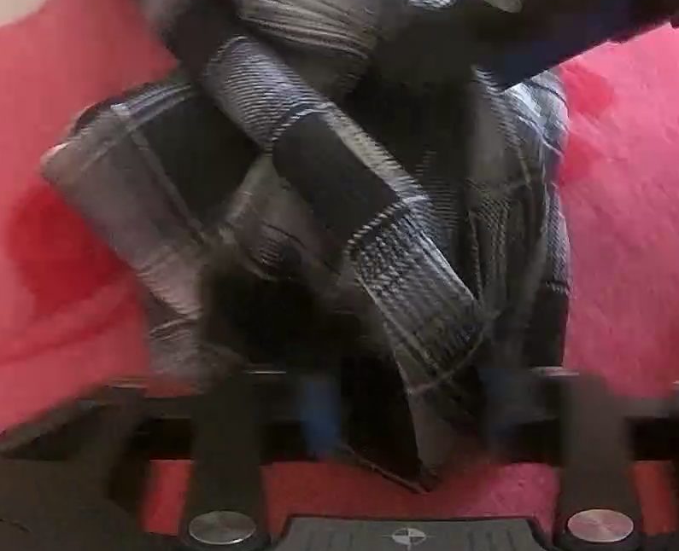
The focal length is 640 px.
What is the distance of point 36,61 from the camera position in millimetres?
198

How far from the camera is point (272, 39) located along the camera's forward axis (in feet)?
0.503

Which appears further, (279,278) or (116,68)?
(116,68)

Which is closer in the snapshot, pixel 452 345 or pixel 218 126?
pixel 452 345

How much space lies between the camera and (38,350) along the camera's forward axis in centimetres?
16.0

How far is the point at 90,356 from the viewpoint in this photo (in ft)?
0.524

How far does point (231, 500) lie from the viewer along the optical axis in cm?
7.2

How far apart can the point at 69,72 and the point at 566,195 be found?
0.164 m

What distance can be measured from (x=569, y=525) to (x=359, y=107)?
117 millimetres

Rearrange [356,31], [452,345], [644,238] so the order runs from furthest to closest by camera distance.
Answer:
[644,238]
[356,31]
[452,345]

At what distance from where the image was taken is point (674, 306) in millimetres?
170

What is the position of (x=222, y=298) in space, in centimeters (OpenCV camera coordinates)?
(-2.6, 0.6, 14.5)

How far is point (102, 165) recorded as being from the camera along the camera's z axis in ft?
0.491

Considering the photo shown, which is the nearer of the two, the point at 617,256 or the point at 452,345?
the point at 452,345

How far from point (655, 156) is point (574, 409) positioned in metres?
0.135

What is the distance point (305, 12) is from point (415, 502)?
0.121 metres

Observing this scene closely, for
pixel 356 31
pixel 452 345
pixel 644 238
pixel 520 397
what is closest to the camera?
pixel 520 397

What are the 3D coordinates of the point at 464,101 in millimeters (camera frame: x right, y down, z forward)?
(28, -40, 144)

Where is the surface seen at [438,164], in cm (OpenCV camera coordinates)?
(2.3, -2.6, 14.9)

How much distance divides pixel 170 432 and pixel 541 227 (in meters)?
0.096

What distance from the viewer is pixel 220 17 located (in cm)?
15.6

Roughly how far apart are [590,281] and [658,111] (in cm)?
7.5

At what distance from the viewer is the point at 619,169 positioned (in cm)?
18.8
